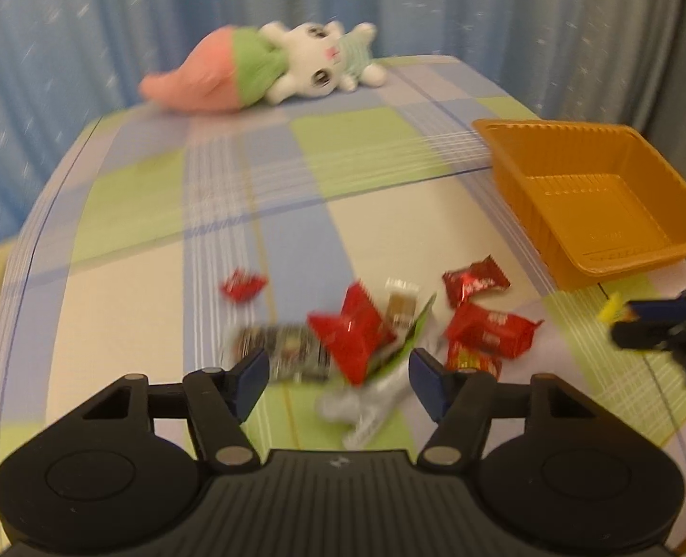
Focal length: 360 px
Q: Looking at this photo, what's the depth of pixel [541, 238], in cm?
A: approximately 27.3 cm
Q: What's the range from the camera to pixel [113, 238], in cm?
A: approximately 33.1 cm
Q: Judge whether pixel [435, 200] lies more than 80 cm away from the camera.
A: no
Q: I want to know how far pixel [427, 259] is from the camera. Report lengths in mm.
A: approximately 299 mm
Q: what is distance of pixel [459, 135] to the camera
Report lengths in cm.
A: approximately 41.7 cm
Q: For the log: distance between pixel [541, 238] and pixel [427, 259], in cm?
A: approximately 10.5 cm
